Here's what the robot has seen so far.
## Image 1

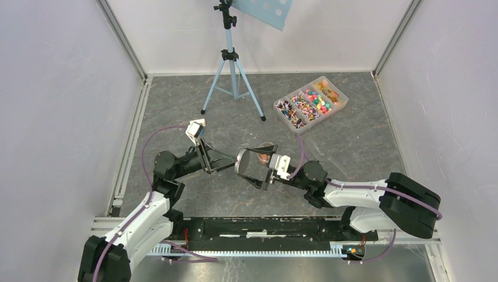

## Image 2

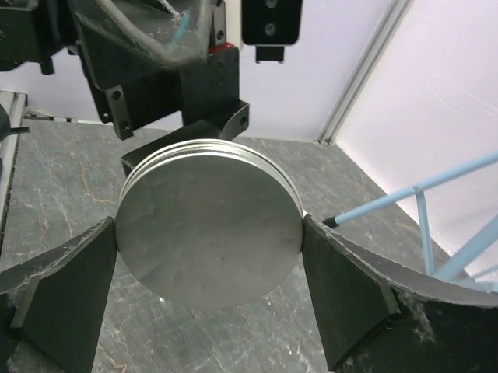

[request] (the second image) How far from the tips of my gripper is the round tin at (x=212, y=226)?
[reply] 0.5 inches
